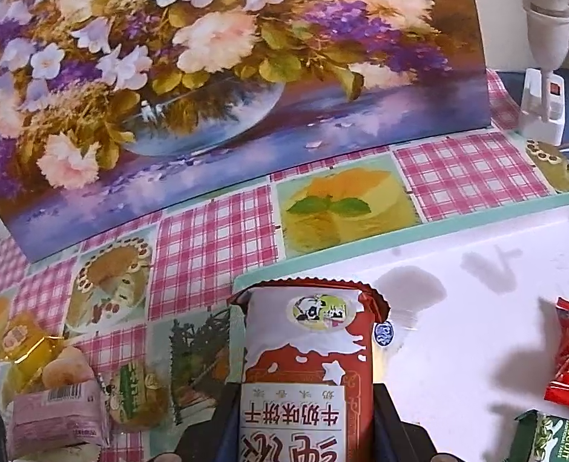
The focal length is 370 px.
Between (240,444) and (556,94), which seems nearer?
(240,444)

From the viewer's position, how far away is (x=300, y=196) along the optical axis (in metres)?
0.346

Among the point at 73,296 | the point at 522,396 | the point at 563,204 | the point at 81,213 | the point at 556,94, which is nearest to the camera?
the point at 522,396

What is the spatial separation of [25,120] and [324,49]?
324 millimetres

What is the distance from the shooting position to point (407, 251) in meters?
0.259

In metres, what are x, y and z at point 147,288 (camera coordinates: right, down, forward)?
(-0.129, 0.051, 0.330)

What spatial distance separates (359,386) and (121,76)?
348 millimetres

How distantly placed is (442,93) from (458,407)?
28.4cm

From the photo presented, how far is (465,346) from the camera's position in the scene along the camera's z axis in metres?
0.209

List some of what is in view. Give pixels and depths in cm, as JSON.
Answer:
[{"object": "green biscuit packet", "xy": [567, 449], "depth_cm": 12.7}, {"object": "white tray", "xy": [476, 244], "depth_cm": 25.4}, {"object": "flower painting", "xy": [197, 38], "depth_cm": 30.3}, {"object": "red-and-white milk biscuit packet", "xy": [304, 389], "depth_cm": 9.7}, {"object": "white lamp", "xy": [546, 32], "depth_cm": 17.7}]

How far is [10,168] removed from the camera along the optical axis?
1.184ft

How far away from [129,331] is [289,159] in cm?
22.3

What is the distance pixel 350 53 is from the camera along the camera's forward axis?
0.311 meters

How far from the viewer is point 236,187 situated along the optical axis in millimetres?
385

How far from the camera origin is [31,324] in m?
0.307

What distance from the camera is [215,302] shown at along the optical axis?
0.296 metres

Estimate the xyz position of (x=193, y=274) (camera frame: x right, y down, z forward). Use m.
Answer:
(-0.081, 0.038, 0.322)

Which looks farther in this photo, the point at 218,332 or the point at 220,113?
the point at 220,113
